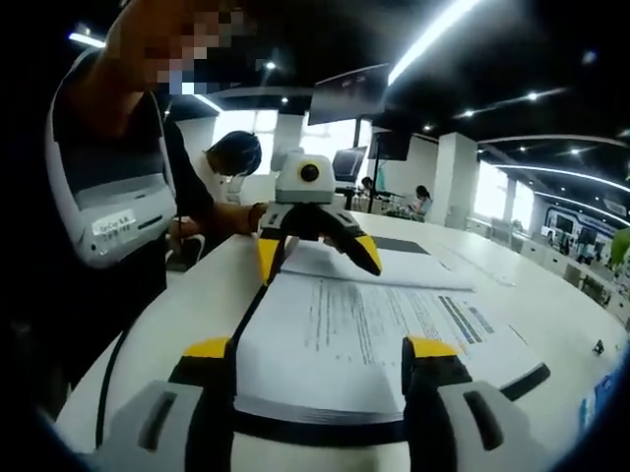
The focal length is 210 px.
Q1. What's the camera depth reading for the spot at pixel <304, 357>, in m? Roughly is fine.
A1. 0.14 m

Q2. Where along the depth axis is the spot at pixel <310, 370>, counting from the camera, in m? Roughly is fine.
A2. 0.12 m

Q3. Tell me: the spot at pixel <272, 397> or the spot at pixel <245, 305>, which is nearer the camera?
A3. the spot at pixel <272, 397>

